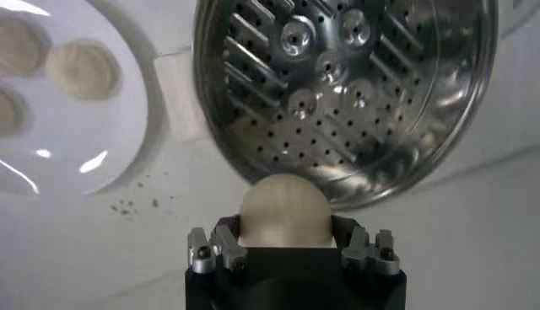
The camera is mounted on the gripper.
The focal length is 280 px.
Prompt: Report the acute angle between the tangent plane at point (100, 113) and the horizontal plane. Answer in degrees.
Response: 4 degrees

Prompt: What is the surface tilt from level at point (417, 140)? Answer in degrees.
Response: 87 degrees

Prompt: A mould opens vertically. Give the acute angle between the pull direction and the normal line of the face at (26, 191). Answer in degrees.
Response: 0 degrees

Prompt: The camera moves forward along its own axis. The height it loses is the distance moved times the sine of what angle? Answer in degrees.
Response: 70 degrees

